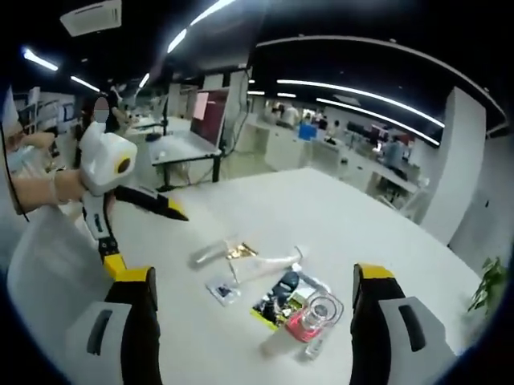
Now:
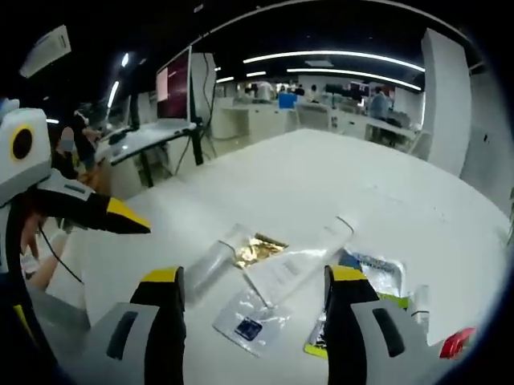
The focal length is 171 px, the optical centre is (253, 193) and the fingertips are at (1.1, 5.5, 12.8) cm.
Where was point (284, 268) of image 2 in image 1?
[252, 264]
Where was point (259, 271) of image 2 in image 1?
[238, 262]
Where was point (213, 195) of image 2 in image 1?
[222, 208]
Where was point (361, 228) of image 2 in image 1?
[311, 257]
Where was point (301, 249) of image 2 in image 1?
[265, 258]
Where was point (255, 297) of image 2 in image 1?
[232, 275]
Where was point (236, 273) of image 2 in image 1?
[225, 261]
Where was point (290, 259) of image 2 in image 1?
[257, 261]
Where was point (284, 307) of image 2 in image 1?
[246, 285]
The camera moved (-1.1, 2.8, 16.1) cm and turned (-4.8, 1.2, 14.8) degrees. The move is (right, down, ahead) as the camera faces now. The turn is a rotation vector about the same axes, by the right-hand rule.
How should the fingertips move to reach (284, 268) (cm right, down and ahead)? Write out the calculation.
In image 1: (252, 264)
Lens distortion: too large to triangulate
Depth ≈ 18.6 cm
Right of the camera ≈ 3.6 cm
Down from the camera ≈ 8.9 cm
From the fingertips = (right, down, depth) - fingertips = (3.6, 8.9, 18.6) - (1.1, 5.5, 12.8) = (2.5, 3.4, 5.8) cm
Would closing now pinch that exact spot? no
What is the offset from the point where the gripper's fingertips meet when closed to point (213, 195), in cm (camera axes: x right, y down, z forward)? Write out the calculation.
In image 1: (222, 208)
Lens distortion: small
Without the rotation = (222, 208) rotated by (4.8, -1.2, -14.8) degrees = (222, 202)
Parallax in x = 222 - 213 = 9 px, too small to triangulate
Depth ≈ 36.4 cm
Right of the camera ≈ -8.8 cm
Down from the camera ≈ 0.4 cm
From the fingertips = (right, down, depth) - fingertips = (-8.8, 0.4, 36.4) - (1.1, 5.5, 12.8) = (-9.9, -5.1, 23.6) cm
Would closing now pinch that exact spot? no
